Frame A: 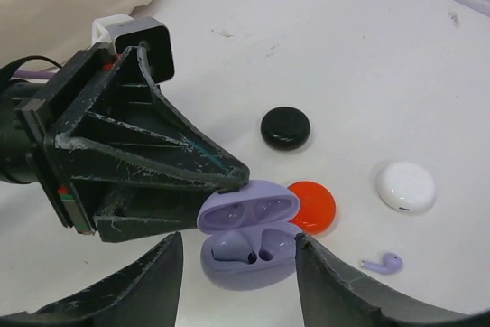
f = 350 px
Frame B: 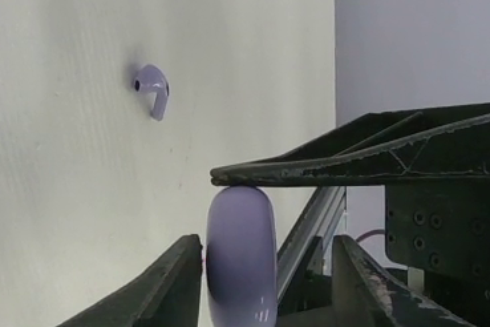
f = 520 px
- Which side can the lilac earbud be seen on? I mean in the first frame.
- Right.
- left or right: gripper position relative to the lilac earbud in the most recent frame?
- Right.
